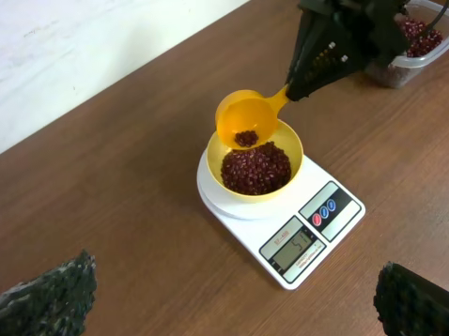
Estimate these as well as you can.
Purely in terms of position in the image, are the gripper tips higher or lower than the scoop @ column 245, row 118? lower
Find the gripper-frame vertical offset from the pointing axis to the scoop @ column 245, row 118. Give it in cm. down by 2.2 centimeters
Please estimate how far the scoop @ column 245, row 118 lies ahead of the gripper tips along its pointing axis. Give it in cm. 24.4 centimeters
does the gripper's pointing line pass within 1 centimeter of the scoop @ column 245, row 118 no
